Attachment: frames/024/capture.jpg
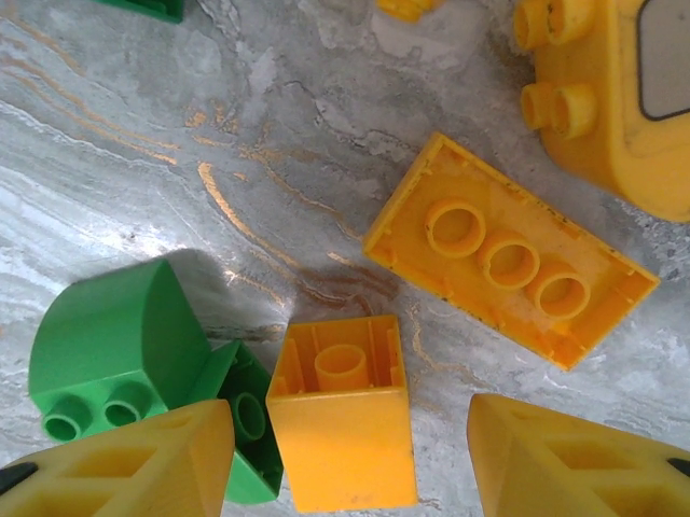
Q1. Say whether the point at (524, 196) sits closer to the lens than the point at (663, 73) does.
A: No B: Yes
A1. A

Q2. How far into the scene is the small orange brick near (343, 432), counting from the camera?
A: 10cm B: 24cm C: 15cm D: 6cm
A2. A

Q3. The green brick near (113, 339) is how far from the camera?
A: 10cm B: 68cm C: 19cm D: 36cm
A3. A

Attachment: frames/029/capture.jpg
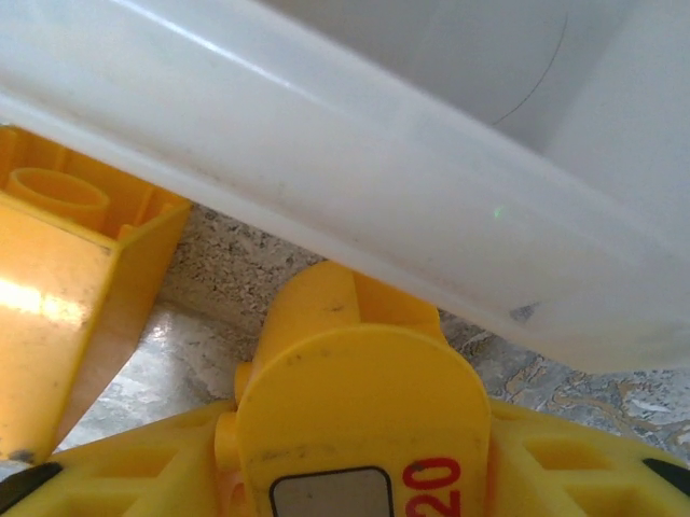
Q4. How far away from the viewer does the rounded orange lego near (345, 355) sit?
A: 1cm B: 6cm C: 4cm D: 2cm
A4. B

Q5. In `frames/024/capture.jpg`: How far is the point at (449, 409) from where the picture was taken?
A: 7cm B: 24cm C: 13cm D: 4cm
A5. C

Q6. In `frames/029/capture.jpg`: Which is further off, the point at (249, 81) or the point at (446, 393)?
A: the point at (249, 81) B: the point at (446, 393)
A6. B

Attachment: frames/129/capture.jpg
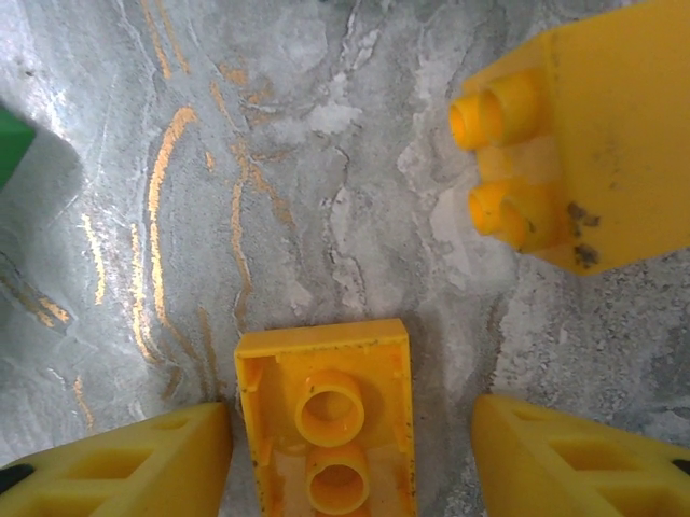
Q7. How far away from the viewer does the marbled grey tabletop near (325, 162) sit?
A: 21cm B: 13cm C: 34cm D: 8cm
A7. D

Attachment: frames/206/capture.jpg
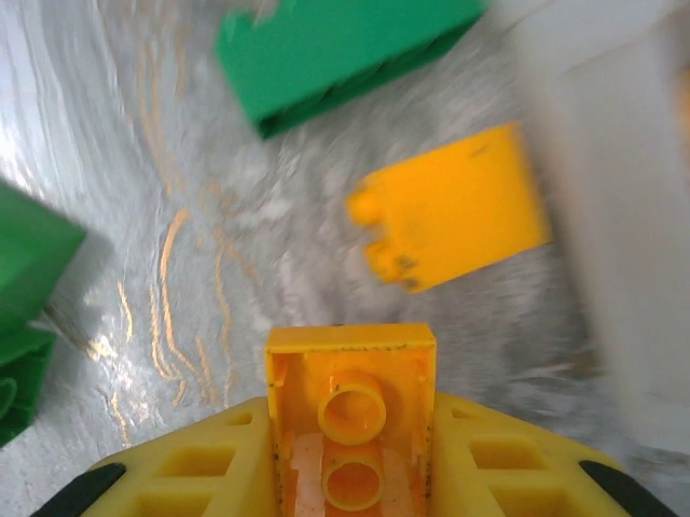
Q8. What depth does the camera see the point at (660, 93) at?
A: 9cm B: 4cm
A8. A

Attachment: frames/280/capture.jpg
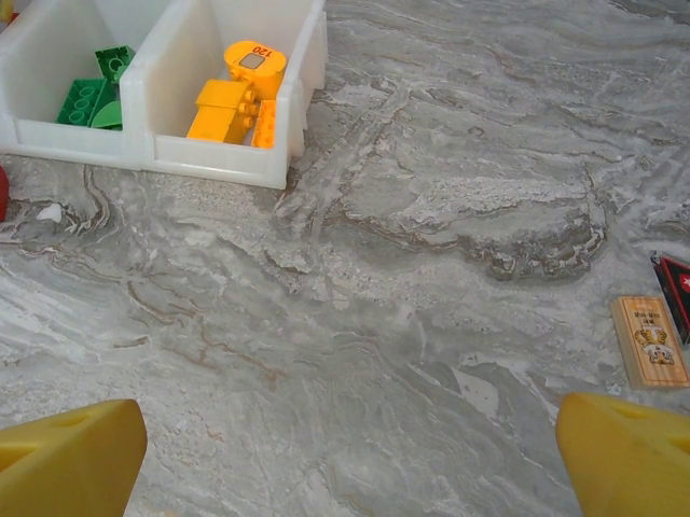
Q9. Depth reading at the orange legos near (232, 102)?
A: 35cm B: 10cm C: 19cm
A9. A

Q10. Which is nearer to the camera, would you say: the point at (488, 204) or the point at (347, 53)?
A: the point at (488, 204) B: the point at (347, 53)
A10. A

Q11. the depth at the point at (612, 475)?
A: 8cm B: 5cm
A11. A

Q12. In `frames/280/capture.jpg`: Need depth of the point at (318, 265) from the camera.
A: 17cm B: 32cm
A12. B

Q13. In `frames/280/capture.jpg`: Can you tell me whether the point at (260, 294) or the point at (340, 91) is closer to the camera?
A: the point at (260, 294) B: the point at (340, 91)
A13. A

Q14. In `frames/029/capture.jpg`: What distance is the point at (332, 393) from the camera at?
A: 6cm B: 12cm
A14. A

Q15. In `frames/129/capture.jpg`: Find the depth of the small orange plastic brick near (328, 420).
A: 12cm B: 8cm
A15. B

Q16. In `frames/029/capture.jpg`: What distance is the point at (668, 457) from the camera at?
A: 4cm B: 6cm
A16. B

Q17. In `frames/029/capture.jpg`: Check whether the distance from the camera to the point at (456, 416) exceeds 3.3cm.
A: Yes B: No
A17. A

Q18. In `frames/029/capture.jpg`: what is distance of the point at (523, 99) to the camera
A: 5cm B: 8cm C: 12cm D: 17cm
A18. B

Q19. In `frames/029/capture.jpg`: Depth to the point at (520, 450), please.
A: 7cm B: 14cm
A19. A

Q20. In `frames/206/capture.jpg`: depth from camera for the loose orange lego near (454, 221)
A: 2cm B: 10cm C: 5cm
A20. B

